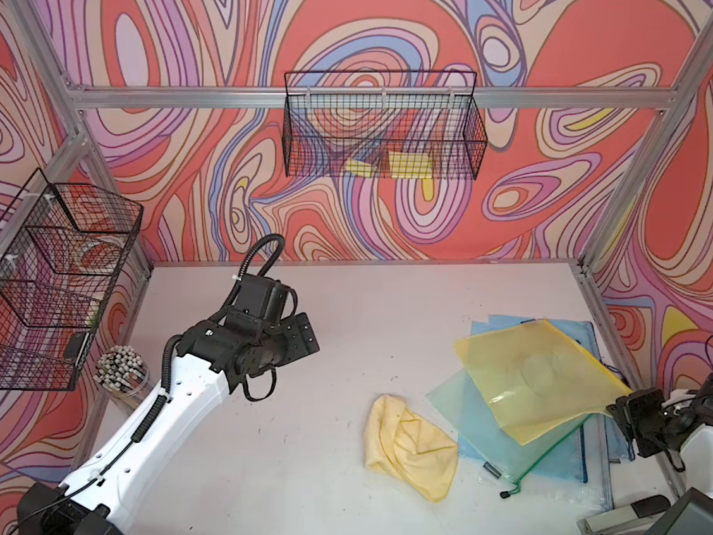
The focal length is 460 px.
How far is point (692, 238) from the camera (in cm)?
89.1
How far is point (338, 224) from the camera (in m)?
1.185
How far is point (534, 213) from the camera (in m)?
1.159
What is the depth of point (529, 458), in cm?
87.5
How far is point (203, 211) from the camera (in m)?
1.144
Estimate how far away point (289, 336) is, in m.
0.708
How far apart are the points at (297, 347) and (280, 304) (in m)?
0.107
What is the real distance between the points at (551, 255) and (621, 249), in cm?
17.9
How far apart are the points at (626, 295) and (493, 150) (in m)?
0.476
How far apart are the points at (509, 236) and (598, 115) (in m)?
0.344
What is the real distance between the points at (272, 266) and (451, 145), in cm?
56.6
